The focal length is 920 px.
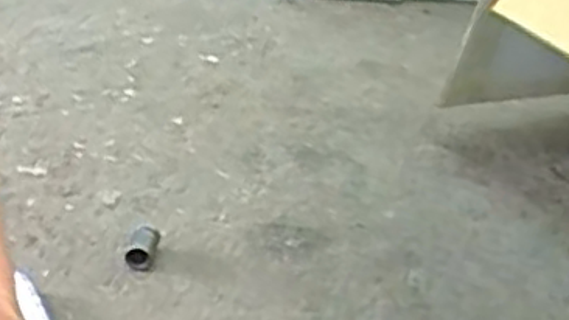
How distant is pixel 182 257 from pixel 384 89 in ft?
1.655

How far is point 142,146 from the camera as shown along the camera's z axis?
1.010 metres

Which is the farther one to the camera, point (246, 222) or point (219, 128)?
point (219, 128)

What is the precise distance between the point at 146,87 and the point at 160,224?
257mm

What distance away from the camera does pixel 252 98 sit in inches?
45.81

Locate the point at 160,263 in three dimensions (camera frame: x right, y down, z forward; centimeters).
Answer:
(-11.3, 9.4, 83.5)

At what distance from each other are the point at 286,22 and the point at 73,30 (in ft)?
1.054

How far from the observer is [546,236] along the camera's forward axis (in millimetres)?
938

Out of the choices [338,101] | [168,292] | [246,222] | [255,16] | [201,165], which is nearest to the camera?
[168,292]

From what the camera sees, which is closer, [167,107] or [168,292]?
[168,292]

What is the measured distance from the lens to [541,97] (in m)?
1.161

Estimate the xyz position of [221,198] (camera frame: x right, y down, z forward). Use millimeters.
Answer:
(-65, 40, 955)

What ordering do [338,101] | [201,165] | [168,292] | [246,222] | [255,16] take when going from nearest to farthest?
[168,292], [246,222], [201,165], [338,101], [255,16]

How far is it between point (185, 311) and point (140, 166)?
241 mm

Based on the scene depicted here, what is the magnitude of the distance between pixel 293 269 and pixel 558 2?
344 mm

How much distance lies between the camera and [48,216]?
0.913 metres

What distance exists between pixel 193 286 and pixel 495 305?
0.902ft

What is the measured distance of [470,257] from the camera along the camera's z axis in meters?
0.912

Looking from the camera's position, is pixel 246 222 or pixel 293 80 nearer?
pixel 246 222

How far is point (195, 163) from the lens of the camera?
100.0 cm

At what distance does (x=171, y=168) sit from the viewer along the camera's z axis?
38.47 inches

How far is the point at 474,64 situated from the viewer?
3.693 ft

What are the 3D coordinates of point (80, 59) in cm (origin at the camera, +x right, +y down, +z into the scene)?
(-26.7, -13.1, 120.0)
